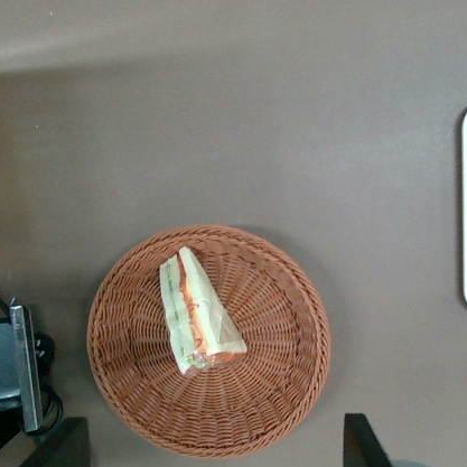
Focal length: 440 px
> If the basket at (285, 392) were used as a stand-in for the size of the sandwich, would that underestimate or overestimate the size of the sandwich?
overestimate
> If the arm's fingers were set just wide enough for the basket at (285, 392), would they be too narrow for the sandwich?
no
